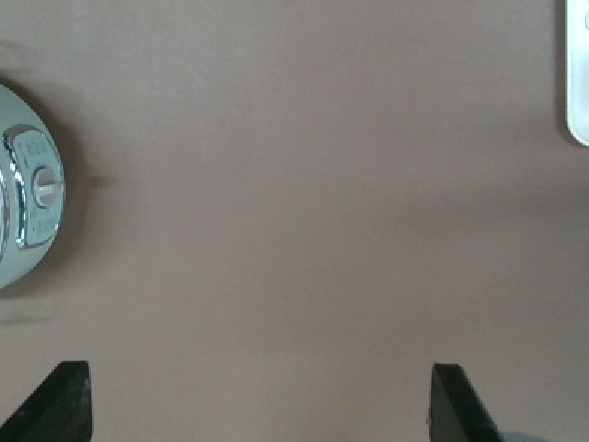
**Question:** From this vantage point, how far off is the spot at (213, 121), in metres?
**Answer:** About 0.626 m from the camera.

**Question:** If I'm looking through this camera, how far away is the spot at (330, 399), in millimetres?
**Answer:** Looks like 698 mm.

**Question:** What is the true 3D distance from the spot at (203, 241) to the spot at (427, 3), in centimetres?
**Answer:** About 35.4 cm.

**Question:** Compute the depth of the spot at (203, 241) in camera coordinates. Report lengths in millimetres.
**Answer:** Depth: 659 mm.

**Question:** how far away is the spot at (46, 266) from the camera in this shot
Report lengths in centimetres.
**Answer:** Roughly 67.6 cm.

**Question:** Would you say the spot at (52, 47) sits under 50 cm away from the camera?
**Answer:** no

